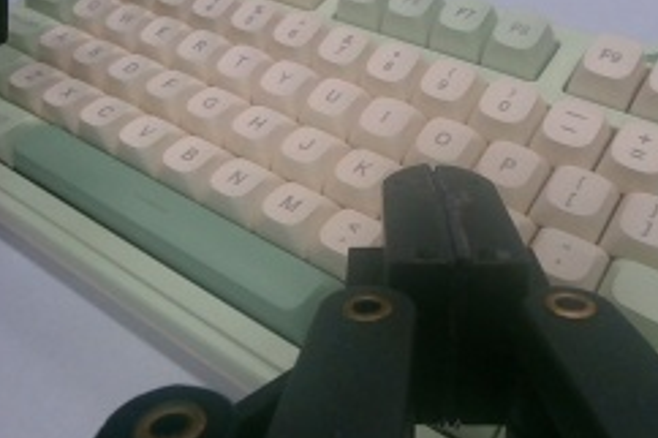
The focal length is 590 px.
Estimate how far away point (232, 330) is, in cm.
14.2
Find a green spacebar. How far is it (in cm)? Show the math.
Location: (265, 281)
Opposite edges: (154, 253), (185, 199)
Span in pixels = √((185 − 154)² + (253 − 199)²) = 62 px
Real span ≈ 1.6 cm
Distance = focal length × real span / span in pixels = 590 × 1.6 / 62 = 15.2 cm
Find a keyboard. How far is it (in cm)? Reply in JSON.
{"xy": [224, 77], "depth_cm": 18.9}
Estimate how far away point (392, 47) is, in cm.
18.1
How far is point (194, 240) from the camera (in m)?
0.151
